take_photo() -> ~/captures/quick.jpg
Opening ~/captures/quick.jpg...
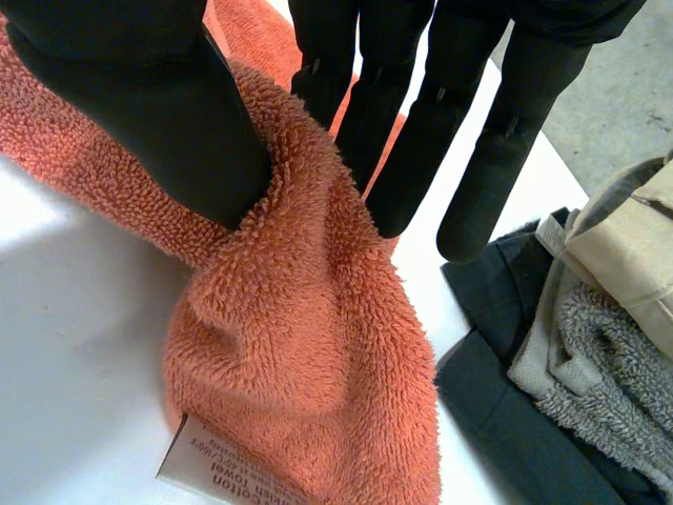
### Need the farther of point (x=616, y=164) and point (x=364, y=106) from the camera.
Point (x=616, y=164).

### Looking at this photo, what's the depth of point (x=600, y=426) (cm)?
19.8 centimetres.

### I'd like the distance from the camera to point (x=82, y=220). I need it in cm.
14.8 centimetres.

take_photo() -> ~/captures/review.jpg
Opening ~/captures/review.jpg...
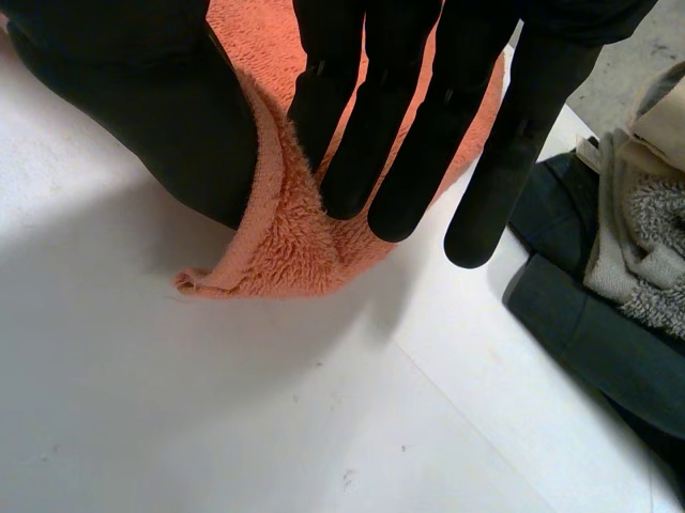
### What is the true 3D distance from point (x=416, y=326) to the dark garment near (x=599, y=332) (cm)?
9.8 centimetres.

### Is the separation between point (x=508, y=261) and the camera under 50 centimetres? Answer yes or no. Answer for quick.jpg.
Yes.

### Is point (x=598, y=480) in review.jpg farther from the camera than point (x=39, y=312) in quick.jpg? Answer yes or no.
Yes.

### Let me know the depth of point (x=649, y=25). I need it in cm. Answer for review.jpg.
48.7 centimetres.

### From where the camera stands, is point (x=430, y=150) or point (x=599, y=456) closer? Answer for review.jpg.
Point (x=430, y=150).

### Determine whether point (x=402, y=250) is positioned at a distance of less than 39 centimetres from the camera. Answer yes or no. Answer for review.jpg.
Yes.

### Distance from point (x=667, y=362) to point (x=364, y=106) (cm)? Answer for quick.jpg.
17.7 centimetres.

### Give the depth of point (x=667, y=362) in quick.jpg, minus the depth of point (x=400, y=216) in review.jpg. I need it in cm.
5.8 centimetres.

